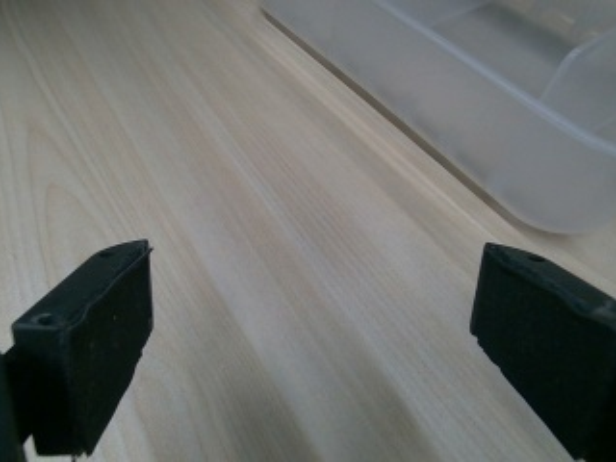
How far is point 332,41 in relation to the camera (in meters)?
0.20

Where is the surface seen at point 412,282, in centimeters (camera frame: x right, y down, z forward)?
(3.6, 1.8, 15.1)

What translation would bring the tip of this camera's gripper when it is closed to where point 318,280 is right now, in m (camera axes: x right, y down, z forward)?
(0.005, 0.011, 0.036)

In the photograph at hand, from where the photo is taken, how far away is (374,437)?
0.12m

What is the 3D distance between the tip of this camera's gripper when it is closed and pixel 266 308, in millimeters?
37

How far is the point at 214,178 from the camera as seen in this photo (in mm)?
172

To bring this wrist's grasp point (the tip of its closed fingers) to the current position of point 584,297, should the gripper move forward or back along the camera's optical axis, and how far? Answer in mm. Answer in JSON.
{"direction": "back", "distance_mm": 44}

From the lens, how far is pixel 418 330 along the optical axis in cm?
14.1

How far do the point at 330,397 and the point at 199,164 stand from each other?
10.7 cm

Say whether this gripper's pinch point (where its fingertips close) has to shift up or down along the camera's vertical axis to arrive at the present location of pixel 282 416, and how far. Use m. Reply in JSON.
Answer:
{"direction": "down", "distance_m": 0.048}

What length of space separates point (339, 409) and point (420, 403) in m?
0.02

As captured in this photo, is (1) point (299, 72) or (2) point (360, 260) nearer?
(2) point (360, 260)

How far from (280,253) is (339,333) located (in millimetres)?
36

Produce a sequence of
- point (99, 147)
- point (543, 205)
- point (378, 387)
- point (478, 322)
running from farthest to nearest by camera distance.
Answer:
point (99, 147) > point (543, 205) > point (378, 387) > point (478, 322)

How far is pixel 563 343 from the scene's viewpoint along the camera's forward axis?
7.0cm

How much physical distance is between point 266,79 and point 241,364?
0.470ft

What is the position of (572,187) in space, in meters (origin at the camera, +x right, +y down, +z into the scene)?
(0.082, -0.014, 0.138)

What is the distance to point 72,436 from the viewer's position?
5.9cm

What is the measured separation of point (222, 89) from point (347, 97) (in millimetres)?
62

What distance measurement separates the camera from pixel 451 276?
0.503 feet

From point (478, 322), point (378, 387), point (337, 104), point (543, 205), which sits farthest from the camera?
point (337, 104)

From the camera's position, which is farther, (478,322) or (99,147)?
(99,147)

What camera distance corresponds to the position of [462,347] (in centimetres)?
13.9

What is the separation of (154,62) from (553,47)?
214 mm

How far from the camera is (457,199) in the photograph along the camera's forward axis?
0.17m

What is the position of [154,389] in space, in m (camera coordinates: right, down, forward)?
(-0.047, 0.049, 0.124)

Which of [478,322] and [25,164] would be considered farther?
[25,164]
